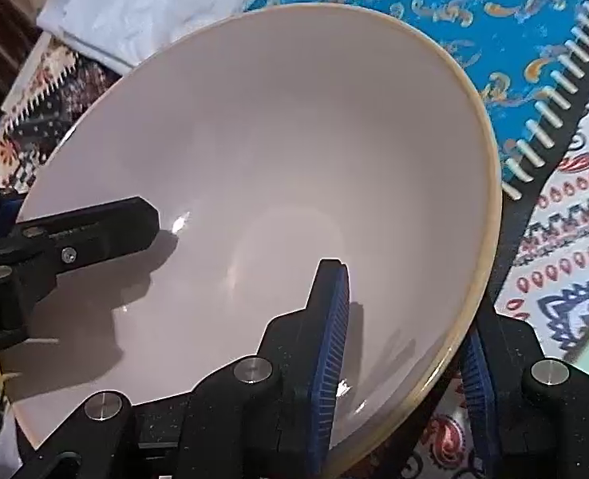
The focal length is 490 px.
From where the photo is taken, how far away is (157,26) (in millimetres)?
562

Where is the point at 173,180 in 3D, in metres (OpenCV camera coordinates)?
(-0.047, -0.021, 0.188)

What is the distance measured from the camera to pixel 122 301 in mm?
175

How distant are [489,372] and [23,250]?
0.399 feet

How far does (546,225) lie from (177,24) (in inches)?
20.64

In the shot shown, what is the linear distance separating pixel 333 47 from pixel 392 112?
31mm

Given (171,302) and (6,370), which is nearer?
(6,370)

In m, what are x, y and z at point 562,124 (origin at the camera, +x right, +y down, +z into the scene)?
(0.102, -0.042, 0.165)

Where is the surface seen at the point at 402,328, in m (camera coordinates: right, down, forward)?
(0.027, 0.023, 0.123)

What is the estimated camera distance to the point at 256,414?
78 mm

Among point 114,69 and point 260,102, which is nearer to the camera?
point 260,102

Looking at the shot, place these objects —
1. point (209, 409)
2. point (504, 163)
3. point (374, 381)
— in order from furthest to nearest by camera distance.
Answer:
point (504, 163) > point (374, 381) > point (209, 409)

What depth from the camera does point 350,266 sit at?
15.0 cm

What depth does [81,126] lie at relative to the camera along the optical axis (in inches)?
6.99

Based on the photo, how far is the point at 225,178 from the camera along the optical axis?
0.611 feet

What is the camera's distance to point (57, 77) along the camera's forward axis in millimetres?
605

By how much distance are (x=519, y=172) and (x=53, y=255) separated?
0.525 ft

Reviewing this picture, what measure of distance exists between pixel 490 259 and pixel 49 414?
0.422 feet

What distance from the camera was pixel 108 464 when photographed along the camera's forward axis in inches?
2.56

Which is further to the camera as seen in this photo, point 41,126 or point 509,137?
point 41,126

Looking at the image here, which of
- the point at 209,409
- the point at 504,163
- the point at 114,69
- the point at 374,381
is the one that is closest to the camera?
the point at 209,409

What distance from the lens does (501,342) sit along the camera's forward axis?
3.33 inches

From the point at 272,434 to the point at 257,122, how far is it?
0.411 ft
